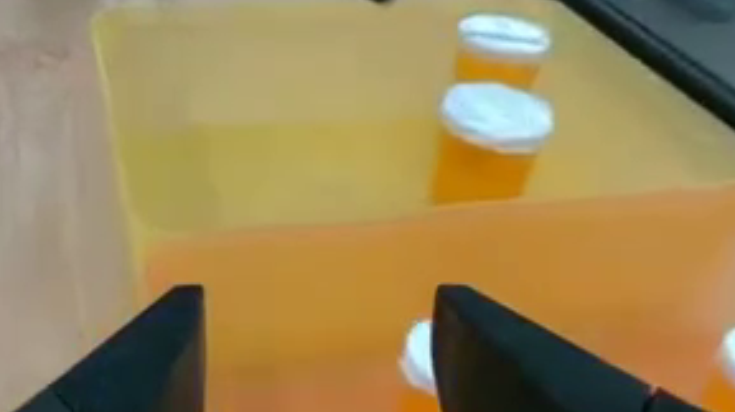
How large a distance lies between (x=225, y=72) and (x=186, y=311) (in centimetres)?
34.5

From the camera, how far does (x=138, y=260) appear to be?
0.26 m

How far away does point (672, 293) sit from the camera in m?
0.35

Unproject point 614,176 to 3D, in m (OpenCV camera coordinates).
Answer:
(0.120, -0.015, 0.433)

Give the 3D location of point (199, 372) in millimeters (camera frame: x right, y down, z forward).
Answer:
(-19, 19, 92)

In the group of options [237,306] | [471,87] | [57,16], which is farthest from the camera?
[57,16]

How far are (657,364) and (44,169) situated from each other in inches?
11.15

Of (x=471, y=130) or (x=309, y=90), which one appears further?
(x=309, y=90)

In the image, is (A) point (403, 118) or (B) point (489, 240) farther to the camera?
(A) point (403, 118)

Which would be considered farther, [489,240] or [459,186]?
[459,186]

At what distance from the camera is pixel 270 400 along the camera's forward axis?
29.5cm

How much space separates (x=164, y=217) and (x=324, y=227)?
124mm

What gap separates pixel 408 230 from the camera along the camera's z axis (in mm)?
284

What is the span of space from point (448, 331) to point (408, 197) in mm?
308

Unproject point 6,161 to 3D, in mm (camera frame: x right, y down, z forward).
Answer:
(-178, -22, 384)

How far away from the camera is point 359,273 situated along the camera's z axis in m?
0.29

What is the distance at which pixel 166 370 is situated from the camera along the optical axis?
77 millimetres

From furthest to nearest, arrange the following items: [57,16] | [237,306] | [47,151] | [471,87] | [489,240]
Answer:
1. [57,16]
2. [47,151]
3. [471,87]
4. [489,240]
5. [237,306]

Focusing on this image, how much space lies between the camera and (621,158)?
16.76 inches

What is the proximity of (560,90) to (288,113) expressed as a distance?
148 millimetres

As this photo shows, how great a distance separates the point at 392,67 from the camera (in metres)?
0.46

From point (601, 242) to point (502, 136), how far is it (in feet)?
0.18

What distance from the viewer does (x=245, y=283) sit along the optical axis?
0.896 ft
